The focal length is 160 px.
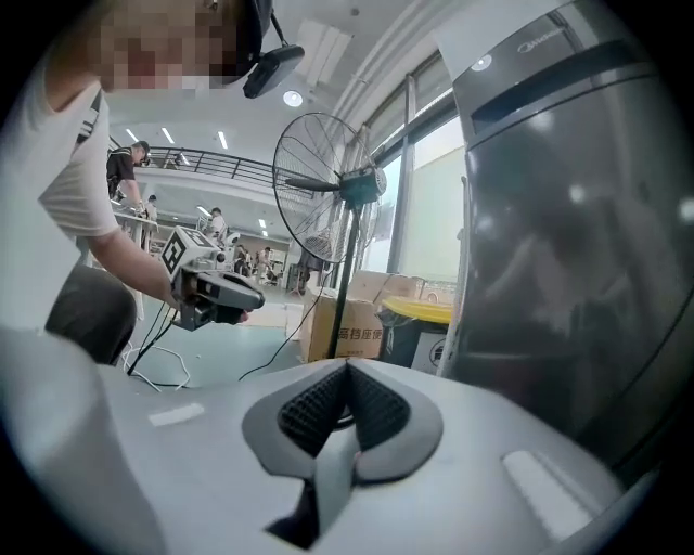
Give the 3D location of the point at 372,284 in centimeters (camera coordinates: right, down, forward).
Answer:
(17.5, 2.7, 113.7)

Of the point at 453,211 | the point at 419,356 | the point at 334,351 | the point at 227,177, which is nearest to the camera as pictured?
the point at 419,356

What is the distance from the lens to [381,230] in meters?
1.935

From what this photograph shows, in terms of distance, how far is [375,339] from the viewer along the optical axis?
1039mm

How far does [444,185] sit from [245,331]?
2.060 meters

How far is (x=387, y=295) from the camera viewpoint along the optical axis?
3.389 feet

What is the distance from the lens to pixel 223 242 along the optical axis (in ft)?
9.940

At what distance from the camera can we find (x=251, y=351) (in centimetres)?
94.3

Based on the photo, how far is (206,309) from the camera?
0.215 metres

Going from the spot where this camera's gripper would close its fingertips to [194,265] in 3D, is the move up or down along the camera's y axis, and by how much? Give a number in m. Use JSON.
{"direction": "up", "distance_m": 0.077}

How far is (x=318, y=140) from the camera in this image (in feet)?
1.841

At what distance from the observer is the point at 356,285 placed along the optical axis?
1298 millimetres

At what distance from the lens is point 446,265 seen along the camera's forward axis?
1088 mm

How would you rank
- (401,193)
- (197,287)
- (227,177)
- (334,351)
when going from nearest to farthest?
(197,287), (334,351), (401,193), (227,177)

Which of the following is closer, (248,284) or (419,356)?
(248,284)

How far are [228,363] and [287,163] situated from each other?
102.7 centimetres

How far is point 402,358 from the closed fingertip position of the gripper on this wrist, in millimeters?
549

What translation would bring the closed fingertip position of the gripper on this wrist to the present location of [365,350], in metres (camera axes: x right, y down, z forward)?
(0.128, 0.403, 0.912)

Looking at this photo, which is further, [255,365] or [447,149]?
[447,149]

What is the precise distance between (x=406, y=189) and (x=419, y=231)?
0.553m

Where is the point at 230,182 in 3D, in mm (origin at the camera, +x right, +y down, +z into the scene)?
(-3107, -2610, 3443)

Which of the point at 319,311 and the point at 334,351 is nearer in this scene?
the point at 334,351

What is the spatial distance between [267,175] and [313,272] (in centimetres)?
324.0

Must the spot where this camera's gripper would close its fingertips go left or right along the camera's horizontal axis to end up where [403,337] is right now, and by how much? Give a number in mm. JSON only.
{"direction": "right", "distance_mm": 213}

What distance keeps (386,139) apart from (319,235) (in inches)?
99.91

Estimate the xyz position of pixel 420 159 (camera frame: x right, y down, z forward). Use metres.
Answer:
(0.779, -1.296, 1.444)

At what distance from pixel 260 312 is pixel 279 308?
379 mm
